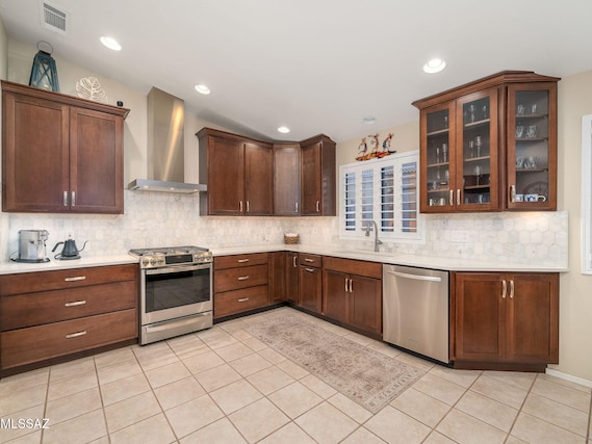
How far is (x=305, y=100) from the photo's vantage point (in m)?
3.36

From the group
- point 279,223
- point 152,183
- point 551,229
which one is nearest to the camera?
point 551,229

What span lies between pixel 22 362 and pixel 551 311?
14.6ft

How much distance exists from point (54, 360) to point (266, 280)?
92.1 inches

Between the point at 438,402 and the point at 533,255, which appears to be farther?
the point at 533,255

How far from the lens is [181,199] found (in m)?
3.87

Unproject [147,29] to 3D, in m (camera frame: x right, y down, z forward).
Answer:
(-1.33, -1.72, 2.51)

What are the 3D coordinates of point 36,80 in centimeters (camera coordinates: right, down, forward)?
(-256, -140, 276)

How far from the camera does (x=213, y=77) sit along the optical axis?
313cm

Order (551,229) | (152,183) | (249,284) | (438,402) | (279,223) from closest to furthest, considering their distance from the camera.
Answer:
(438,402) → (551,229) → (152,183) → (249,284) → (279,223)

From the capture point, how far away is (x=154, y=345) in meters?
2.97

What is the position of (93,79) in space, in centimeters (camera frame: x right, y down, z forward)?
(-225, -158, 311)

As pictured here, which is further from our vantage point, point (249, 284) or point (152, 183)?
point (249, 284)

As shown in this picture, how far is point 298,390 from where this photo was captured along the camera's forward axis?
7.24ft

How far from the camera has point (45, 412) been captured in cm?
191

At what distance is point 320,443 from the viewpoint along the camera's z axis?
1.68 m

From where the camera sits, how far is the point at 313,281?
3801 millimetres

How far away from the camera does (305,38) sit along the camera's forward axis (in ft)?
7.86

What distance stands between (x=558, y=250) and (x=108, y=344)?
421cm

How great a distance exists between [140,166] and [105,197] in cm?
71

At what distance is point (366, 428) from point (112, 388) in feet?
6.29

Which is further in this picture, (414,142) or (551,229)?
(414,142)

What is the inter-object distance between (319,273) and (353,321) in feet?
2.37
